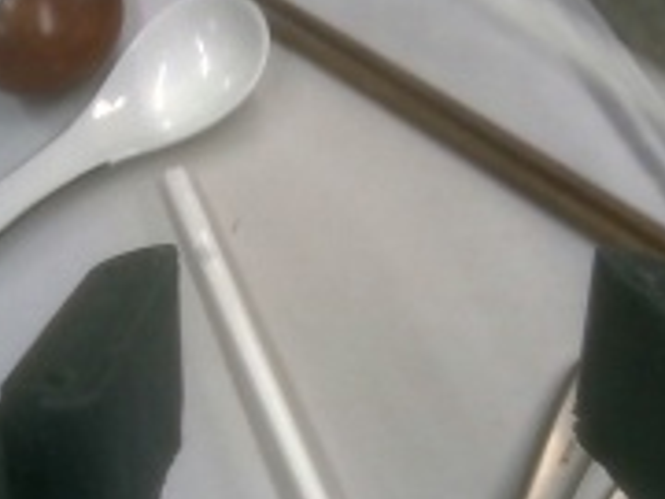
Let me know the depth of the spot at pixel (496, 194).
0.258 m
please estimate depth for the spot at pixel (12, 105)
0.253 m
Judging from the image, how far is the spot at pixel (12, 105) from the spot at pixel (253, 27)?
0.080 m
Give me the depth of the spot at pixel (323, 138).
0.260 m
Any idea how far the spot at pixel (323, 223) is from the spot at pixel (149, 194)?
0.054 m
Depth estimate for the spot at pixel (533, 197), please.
0.257 m
